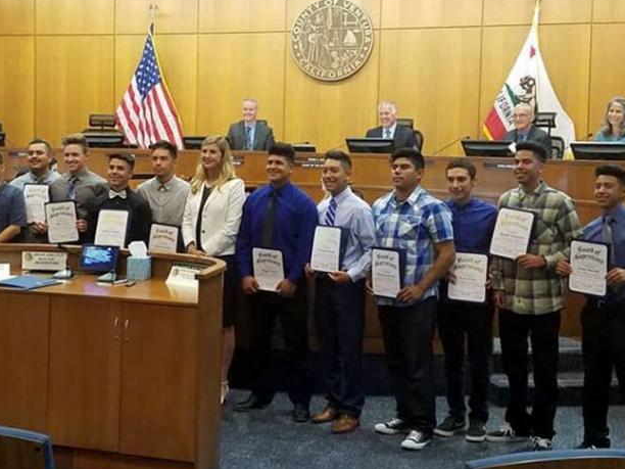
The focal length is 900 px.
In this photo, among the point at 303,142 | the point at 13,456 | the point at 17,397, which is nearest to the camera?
the point at 13,456

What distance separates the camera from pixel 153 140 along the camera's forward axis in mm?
10554

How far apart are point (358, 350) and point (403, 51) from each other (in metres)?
6.51

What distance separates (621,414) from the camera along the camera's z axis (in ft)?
17.9

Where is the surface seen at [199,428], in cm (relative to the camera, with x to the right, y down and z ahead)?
(-49, 85, 390)

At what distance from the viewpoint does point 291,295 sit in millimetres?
4972

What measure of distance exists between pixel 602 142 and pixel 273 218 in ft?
11.3

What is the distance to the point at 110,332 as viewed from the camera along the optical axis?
13.0 feet

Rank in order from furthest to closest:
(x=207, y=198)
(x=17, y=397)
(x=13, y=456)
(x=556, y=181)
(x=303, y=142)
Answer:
1. (x=303, y=142)
2. (x=556, y=181)
3. (x=207, y=198)
4. (x=17, y=397)
5. (x=13, y=456)

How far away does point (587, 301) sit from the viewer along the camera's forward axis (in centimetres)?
442

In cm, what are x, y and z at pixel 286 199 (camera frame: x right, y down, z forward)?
(-15, -19, 500)

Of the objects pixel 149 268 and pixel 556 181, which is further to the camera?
pixel 556 181

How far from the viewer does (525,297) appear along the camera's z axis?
4.46 m

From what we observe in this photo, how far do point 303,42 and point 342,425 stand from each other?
6987mm

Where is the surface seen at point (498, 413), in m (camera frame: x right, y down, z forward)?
(1.11, 1.06, 5.39)

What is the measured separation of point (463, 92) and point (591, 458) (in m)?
8.95

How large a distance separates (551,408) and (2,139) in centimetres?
635

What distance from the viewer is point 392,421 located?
16.2 ft

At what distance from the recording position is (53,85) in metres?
11.9

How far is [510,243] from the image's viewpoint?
14.6ft

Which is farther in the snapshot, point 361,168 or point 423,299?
point 361,168

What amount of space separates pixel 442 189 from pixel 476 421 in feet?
9.85

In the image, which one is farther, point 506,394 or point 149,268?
point 506,394
